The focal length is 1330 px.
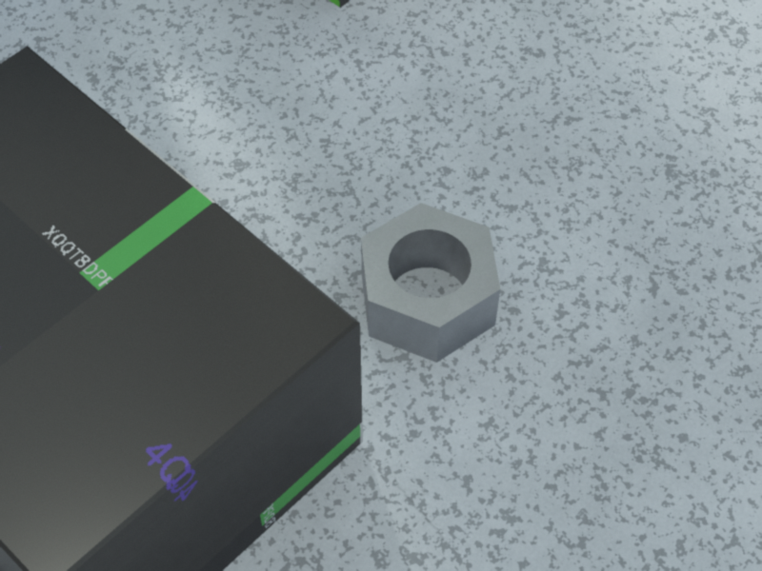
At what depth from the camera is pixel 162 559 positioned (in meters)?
0.269

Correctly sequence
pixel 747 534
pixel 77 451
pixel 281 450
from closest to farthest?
pixel 77 451, pixel 281 450, pixel 747 534

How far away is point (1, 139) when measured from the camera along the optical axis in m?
0.297

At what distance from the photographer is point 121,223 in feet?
0.932

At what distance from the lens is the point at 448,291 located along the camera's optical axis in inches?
13.42

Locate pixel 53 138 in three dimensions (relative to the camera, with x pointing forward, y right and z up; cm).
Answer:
(29.7, -7.3, 3.3)

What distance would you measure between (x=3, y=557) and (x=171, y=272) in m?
0.066

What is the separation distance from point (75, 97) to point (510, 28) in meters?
0.143

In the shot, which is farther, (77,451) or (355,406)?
(355,406)

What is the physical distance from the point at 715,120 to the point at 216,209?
0.158 metres

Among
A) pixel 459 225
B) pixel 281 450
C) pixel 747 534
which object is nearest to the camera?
pixel 281 450

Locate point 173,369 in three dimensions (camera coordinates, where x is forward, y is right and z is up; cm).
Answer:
(26.4, -4.1, -1.7)

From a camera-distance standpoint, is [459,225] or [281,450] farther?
[459,225]

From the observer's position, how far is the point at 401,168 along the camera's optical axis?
36.3 centimetres

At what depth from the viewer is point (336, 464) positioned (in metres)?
0.313

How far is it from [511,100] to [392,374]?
0.312ft

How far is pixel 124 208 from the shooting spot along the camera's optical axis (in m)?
0.286

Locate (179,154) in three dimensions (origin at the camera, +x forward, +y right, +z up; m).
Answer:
(0.365, -0.055, 0.036)

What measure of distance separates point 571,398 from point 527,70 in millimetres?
107

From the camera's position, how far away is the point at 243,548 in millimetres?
300

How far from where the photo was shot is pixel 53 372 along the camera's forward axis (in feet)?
0.866

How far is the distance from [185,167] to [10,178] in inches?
3.05

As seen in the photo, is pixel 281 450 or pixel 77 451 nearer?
pixel 77 451
